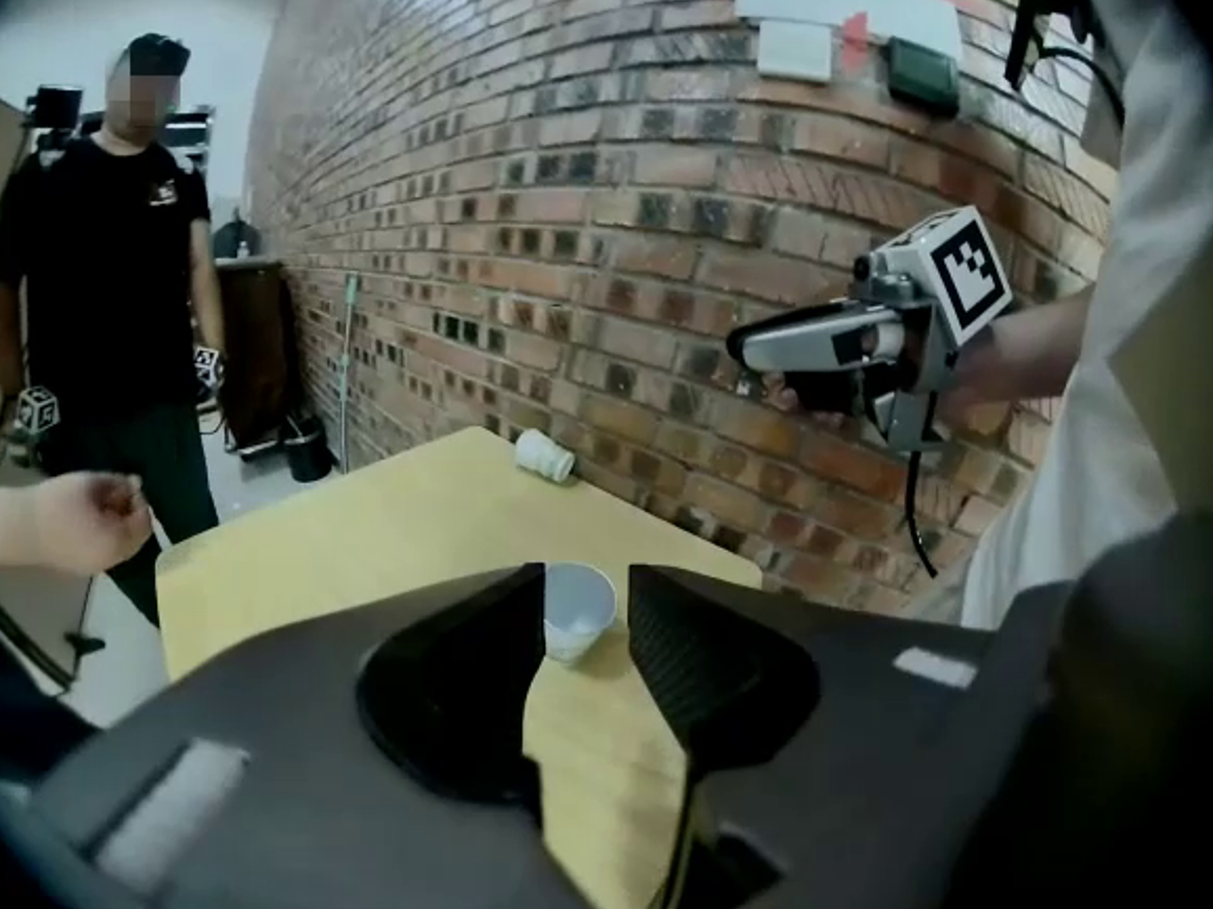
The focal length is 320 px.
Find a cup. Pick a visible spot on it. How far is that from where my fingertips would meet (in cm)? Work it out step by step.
Where the fingertips would meet: pixel (604, 560), depth ~ 11.0 cm
Cup: pixel (550, 460), depth ~ 51.9 cm
Forward = object depth - fingertip depth = 51.9 - 11.0 = 40.9 cm
Right of the fingertips ~ -6.0 cm
Down from the fingertips ~ 2.4 cm
Straight-line distance = sqrt(forward**2 + right**2 + down**2) = sqrt(40.9**2 + (-6.0)**2 + 2.4**2) = 41.4 cm
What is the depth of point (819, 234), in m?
0.283
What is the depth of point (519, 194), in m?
0.464
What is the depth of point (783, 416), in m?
0.364
